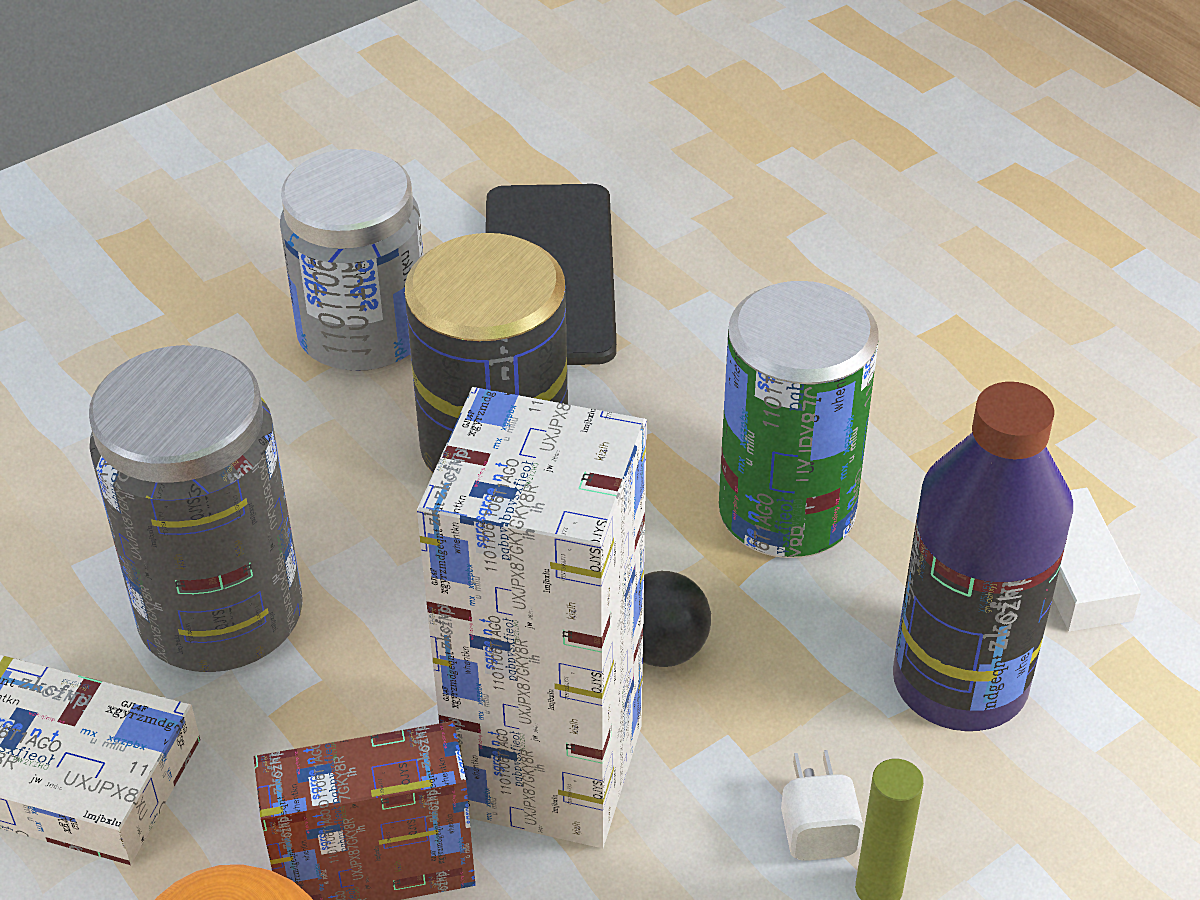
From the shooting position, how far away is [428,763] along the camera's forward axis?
0.770m

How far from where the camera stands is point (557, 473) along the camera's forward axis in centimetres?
71.8

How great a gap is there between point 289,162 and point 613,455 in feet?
1.643

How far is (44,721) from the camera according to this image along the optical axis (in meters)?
0.844

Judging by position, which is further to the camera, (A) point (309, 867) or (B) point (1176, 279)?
(B) point (1176, 279)

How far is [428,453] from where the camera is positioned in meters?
0.969

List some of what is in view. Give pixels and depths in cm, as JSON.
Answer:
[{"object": "jar", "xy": [350, 256], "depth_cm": 97.4}, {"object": "box", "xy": [369, 815], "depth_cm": 76.7}]

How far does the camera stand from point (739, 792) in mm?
849

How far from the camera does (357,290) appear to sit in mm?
987

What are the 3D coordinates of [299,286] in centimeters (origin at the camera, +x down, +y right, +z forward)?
(-8.2, -15.1, 99.9)

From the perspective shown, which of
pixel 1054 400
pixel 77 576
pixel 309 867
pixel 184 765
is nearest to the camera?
pixel 309 867

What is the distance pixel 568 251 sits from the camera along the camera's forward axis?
1.087 meters

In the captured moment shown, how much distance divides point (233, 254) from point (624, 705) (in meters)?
0.414

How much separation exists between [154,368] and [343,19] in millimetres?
1677

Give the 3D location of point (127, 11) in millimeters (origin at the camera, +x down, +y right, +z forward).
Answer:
(-538, -580, 2447)

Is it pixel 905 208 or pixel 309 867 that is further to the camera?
pixel 905 208

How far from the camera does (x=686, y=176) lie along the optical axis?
1.146 metres

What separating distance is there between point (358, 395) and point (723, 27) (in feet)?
1.271
